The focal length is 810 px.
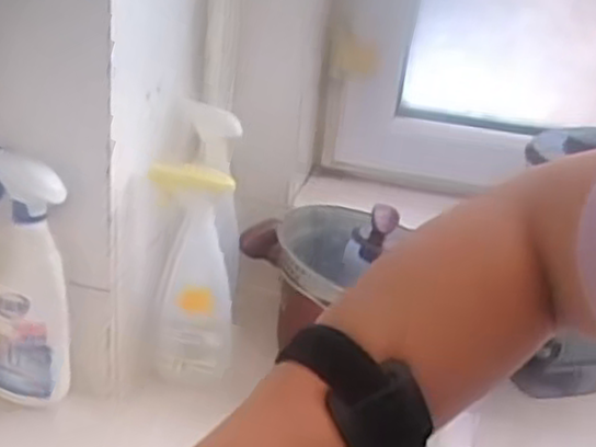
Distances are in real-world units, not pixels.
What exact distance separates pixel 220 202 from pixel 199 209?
0.03 metres

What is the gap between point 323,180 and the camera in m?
1.31

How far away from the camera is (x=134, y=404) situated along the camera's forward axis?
0.94m

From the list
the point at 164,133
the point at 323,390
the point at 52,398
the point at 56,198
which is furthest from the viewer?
the point at 164,133

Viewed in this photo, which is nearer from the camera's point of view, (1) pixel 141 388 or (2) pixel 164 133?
(1) pixel 141 388

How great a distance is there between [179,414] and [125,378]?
0.08 meters

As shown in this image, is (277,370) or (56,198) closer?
(277,370)

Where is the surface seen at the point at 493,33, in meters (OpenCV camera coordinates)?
(0.322, -0.313, 1.331)

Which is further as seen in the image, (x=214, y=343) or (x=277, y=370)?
(x=214, y=343)

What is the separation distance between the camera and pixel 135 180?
2.916 ft

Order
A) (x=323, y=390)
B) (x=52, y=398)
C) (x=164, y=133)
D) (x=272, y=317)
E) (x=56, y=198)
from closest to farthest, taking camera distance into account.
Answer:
1. (x=323, y=390)
2. (x=56, y=198)
3. (x=52, y=398)
4. (x=164, y=133)
5. (x=272, y=317)

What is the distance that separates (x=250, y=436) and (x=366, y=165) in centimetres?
101.8

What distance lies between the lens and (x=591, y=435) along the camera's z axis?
868 mm

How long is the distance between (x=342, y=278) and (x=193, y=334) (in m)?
0.18

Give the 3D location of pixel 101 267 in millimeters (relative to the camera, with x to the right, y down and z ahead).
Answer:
(-215, 49, 880)

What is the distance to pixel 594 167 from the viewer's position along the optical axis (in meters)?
0.35

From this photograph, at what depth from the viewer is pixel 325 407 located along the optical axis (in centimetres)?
31.1

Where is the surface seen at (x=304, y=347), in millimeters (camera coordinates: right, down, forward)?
(2, 51, 334)

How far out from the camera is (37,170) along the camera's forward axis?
82.3 cm

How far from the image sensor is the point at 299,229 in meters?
1.09

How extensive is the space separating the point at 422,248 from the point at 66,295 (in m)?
0.60

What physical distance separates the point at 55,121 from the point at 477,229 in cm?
58.4

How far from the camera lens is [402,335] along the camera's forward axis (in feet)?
1.07
